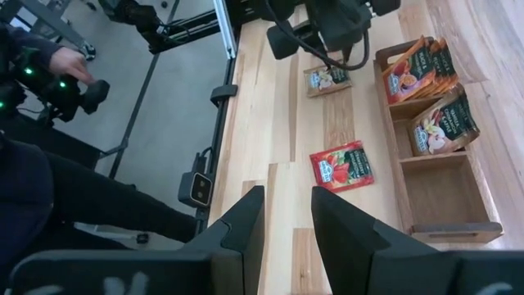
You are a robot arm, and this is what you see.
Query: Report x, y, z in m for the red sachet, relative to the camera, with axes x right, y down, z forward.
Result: (0.109, 0.021, 0.371)
